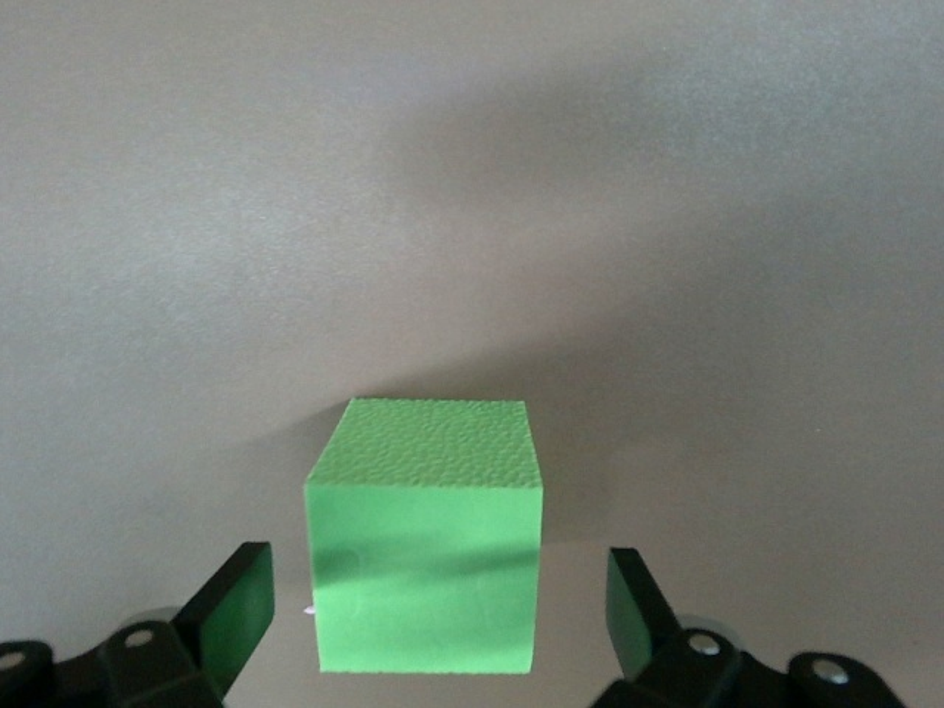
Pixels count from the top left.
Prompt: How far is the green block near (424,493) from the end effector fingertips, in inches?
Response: approx 1.4 inches

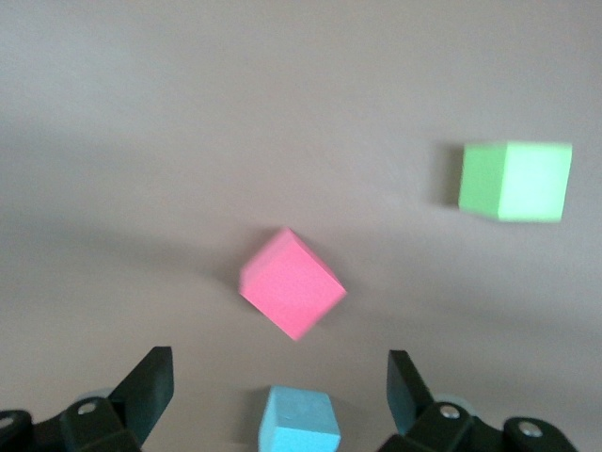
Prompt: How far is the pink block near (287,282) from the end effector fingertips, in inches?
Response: approx 4.9 inches

